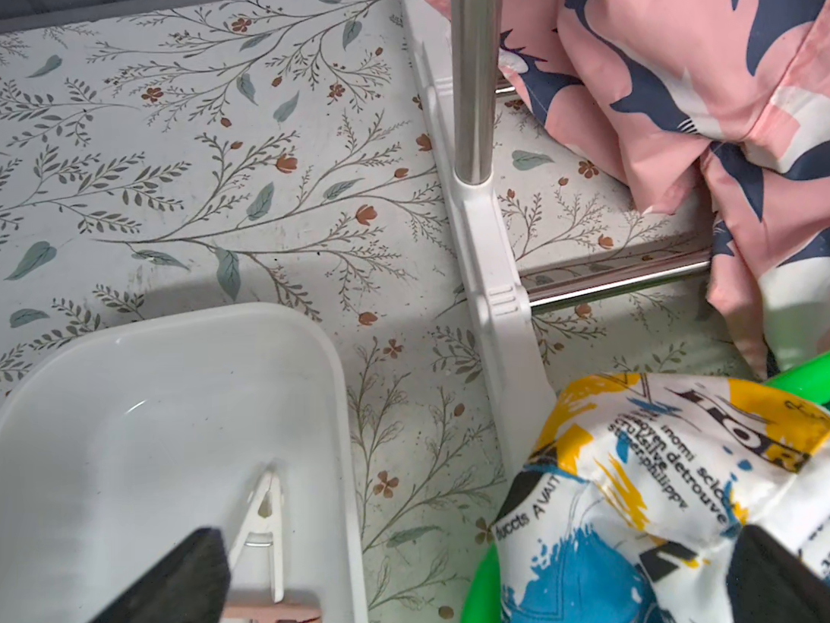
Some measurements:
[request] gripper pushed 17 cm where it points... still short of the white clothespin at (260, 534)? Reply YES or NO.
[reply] NO
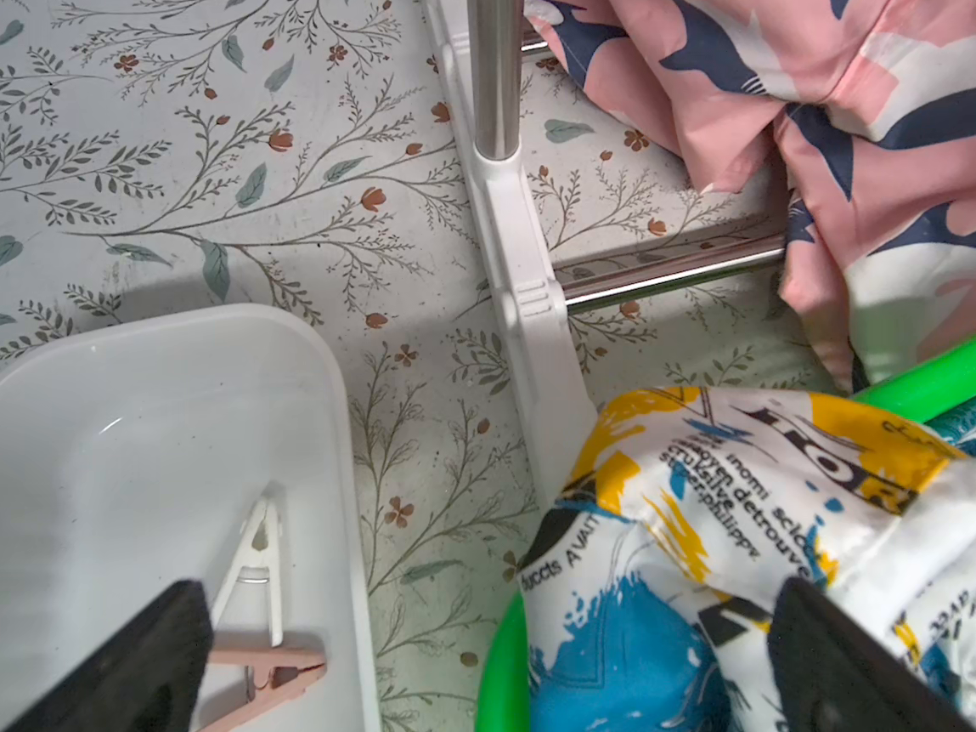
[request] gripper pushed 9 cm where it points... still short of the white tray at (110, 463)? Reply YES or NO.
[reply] YES
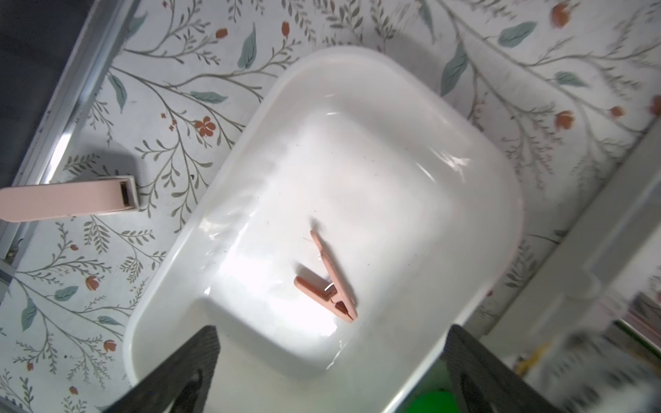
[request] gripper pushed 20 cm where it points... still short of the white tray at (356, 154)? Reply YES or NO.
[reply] NO
